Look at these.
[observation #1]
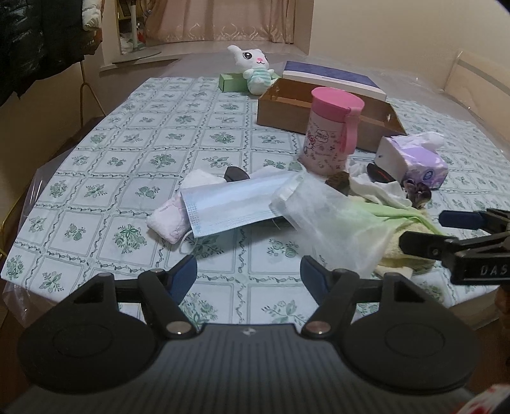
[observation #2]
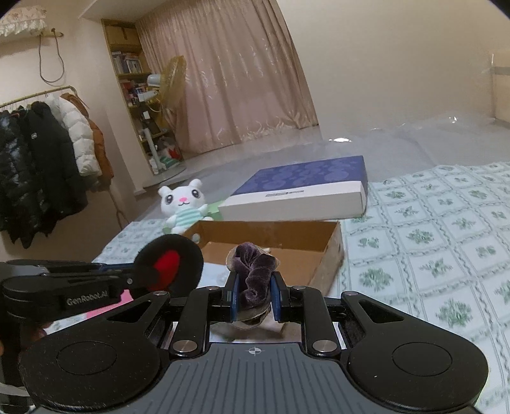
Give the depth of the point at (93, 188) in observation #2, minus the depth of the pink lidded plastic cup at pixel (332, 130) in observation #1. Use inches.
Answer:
30.3 in
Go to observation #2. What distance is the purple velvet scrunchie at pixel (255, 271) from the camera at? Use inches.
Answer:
5.4 in
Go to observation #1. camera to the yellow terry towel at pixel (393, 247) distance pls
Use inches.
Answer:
10.0 in
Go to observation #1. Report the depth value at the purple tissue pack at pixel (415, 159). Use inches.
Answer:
13.5 in
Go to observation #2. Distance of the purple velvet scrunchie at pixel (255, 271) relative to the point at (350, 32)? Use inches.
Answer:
53.7 in
